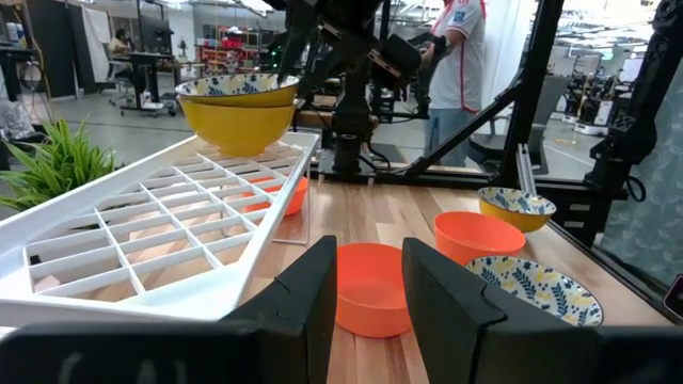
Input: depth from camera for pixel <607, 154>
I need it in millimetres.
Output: 704
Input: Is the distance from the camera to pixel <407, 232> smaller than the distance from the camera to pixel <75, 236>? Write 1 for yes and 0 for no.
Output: 0
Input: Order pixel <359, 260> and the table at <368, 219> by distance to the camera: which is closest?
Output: pixel <359, 260>
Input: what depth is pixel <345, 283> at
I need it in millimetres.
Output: 404
